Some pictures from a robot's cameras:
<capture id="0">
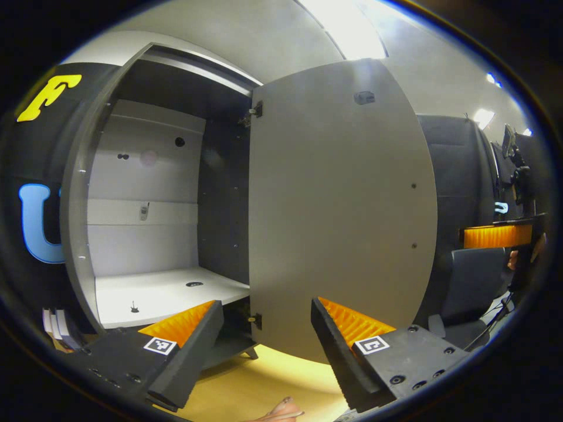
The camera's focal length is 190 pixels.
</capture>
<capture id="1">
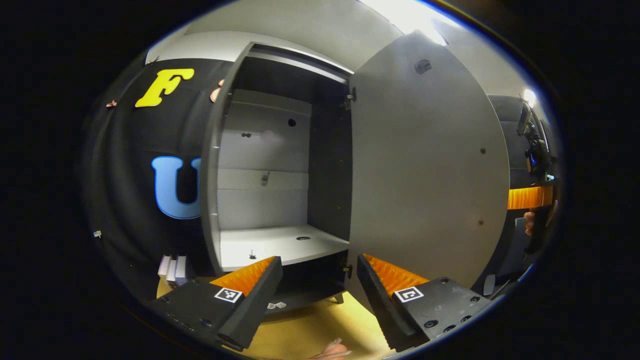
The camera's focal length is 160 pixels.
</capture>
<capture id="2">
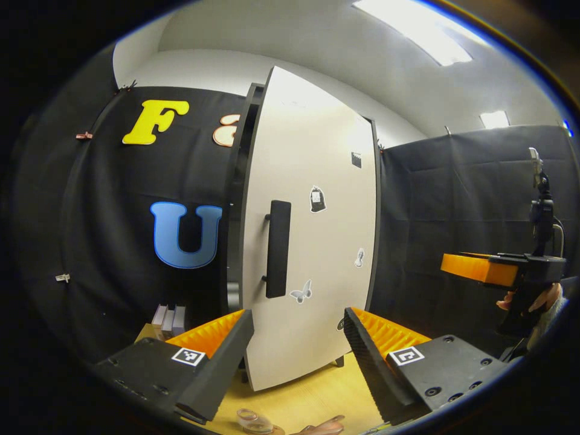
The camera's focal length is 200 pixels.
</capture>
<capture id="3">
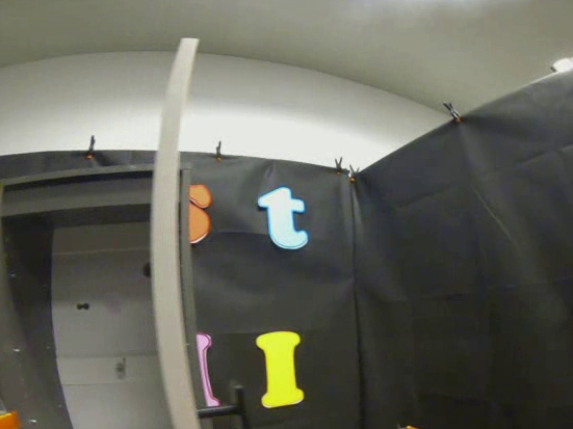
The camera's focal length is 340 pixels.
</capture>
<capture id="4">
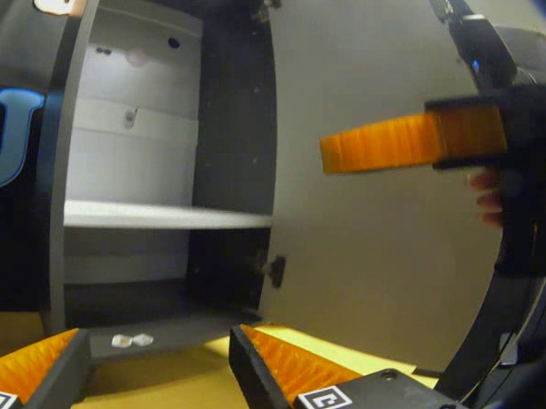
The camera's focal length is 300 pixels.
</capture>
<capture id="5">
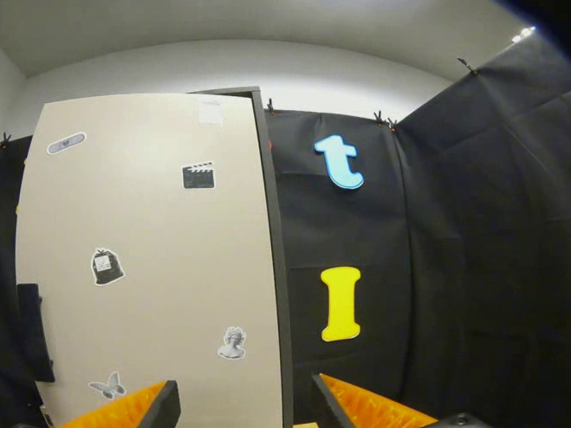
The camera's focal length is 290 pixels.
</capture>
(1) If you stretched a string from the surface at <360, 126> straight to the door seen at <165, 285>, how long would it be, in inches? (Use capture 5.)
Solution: 47.9 in.
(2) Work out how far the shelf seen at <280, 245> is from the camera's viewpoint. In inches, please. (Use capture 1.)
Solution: 16.6 in.
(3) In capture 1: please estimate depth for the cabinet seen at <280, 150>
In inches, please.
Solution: 23.6 in.
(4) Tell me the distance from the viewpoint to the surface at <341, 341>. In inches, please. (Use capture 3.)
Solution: 42.5 in.
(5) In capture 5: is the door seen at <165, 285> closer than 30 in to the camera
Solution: Yes.
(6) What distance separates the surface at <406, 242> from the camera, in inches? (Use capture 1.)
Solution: 11.2 in.
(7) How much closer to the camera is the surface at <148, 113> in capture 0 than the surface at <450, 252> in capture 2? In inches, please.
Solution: 16.2 in.
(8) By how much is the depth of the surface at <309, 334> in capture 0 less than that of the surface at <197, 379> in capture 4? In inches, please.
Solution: 6.0 in.
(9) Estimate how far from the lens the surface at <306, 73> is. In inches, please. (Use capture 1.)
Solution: 14.9 in.
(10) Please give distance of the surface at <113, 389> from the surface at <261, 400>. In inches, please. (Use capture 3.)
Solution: 19.1 in.
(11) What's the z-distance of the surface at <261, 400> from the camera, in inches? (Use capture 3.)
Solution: 34.8 in.
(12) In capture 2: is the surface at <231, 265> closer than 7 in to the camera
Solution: No.
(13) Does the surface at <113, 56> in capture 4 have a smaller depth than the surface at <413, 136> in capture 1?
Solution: No.
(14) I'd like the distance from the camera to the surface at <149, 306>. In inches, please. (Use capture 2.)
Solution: 23.8 in.
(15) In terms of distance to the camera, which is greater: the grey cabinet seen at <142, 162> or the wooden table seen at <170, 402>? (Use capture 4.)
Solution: The grey cabinet.
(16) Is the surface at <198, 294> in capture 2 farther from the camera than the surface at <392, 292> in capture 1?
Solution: Yes.
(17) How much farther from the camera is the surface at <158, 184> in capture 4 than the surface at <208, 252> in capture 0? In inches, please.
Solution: 3.9 in.
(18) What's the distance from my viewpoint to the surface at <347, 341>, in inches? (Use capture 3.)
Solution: 42.9 in.
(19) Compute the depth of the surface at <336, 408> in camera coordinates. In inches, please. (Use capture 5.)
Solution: 3.7 in.
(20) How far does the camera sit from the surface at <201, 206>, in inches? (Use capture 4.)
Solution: 27.0 in.
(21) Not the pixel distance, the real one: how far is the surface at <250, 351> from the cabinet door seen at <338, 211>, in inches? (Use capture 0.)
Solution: 20.2 in.
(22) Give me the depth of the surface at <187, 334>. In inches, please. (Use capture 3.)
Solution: 16.8 in.
